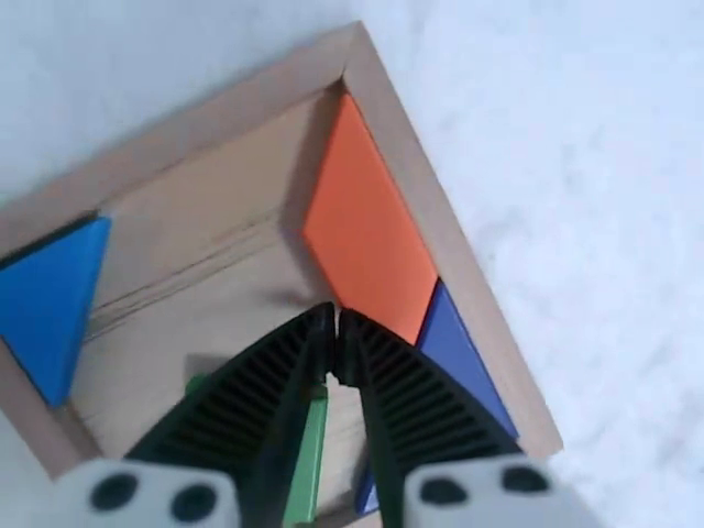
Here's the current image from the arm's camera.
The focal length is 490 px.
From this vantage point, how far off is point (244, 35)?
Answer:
It's 12.1 cm away.
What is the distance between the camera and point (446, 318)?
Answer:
It's 13.4 cm away.
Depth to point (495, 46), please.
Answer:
12.2 cm, roughly.
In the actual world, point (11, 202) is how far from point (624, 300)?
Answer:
roughly 16.0 cm
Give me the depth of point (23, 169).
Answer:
About 12.2 cm from the camera.
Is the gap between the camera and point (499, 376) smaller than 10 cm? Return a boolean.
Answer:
False
